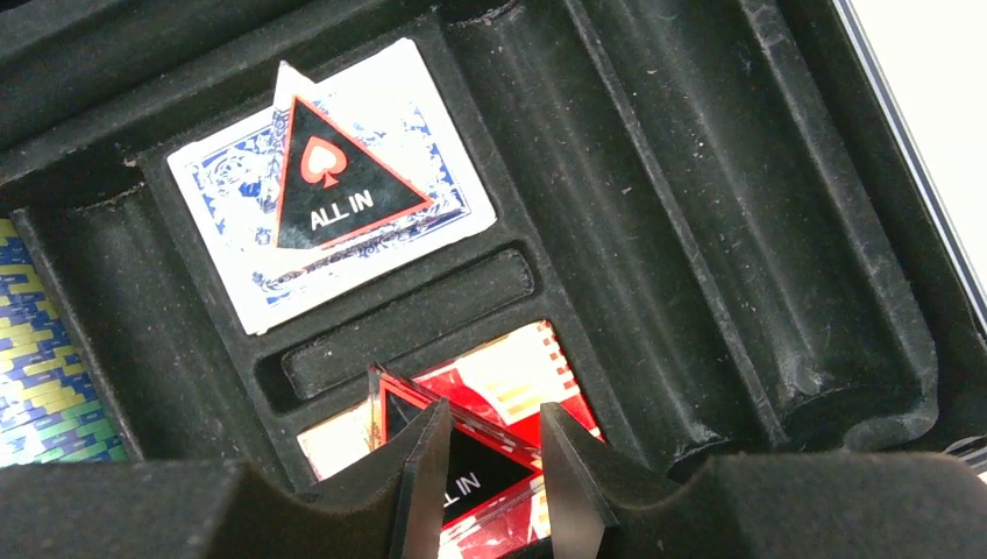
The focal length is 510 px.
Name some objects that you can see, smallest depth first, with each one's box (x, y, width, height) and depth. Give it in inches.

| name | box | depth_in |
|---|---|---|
| blue playing card deck | [168, 38, 328, 296] | 6.2 |
| red playing card deck | [298, 320, 304, 239] | 6.4 |
| black plastic tray | [0, 0, 987, 489] | 7.2 |

